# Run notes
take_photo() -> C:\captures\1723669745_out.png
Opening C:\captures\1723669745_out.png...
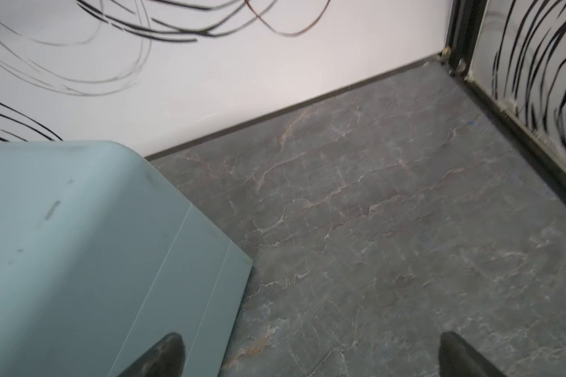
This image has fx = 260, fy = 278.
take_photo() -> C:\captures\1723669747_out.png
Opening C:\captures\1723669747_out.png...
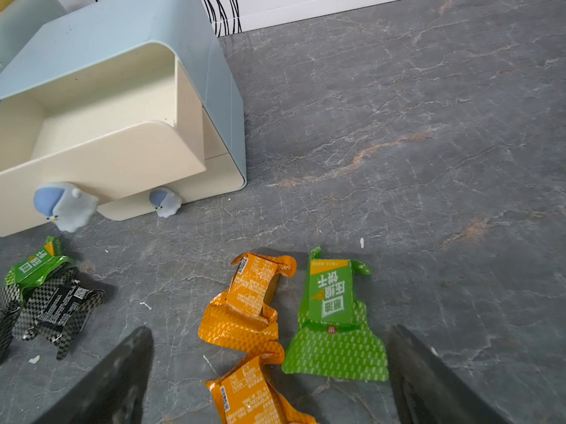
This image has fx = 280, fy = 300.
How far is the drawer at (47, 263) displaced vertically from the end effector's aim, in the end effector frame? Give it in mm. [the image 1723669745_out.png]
Up: 17 millimetres
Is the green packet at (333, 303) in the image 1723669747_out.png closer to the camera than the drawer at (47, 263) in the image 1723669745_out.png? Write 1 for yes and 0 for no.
0
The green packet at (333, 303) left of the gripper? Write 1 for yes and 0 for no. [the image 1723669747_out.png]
0
